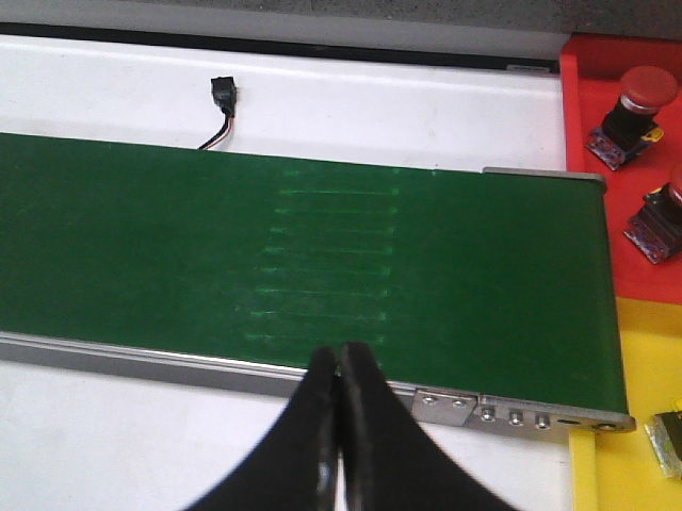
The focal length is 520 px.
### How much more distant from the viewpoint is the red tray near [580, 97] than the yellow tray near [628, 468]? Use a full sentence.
Compared with the yellow tray near [628, 468], the red tray near [580, 97] is farther from the lens by 145mm.

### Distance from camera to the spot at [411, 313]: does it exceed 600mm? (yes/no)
no

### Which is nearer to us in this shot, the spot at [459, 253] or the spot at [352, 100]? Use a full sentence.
From the camera's viewpoint, the closer of the spot at [459, 253] and the spot at [352, 100] is the spot at [459, 253].

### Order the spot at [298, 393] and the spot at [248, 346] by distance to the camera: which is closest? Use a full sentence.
Weighing the spot at [298, 393] against the spot at [248, 346] for camera distance, the nearer is the spot at [298, 393].

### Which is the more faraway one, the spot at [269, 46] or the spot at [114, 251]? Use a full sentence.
In terms of distance to the camera, between the spot at [269, 46] and the spot at [114, 251] the larger belongs to the spot at [269, 46].

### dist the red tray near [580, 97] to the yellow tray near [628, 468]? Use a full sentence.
Measured point to point, the red tray near [580, 97] and the yellow tray near [628, 468] are 303mm apart.

